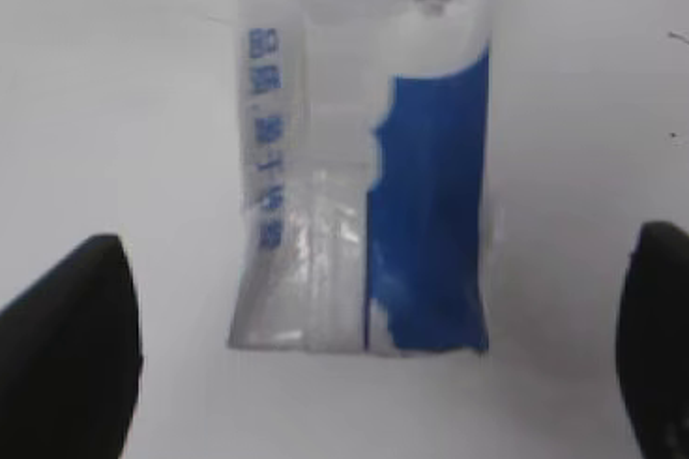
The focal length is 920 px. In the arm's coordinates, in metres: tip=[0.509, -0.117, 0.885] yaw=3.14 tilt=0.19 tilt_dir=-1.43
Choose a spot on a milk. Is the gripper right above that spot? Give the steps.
Milk: at (360, 120)
Where the gripper would land: (382, 306)
Error right in the image ≈ -0.003 m
Error up in the image ≈ 0.025 m
Image right, in the arm's axes = (cos(yaw), sin(yaw)) = (cos(3.14), sin(3.14)) = (-1.000, 0.002)
Image up, in the arm's axes = (-sin(yaw), cos(yaw)) = (-0.002, -1.000)
Move = error right · image right + error up · image up = -0.003 · (-1.000, 0.002) + 0.025 · (-0.002, -1.000) = (0.003, -0.025) m
Target = tip + move = (0.509, -0.117) + (0.003, -0.025) = (0.512, -0.142) m
Distance to move = √(0.003² + (-0.025)²) = 0.025 m
Lined up (within 0.02 m)? 0.025 ≥ 0.02, so no
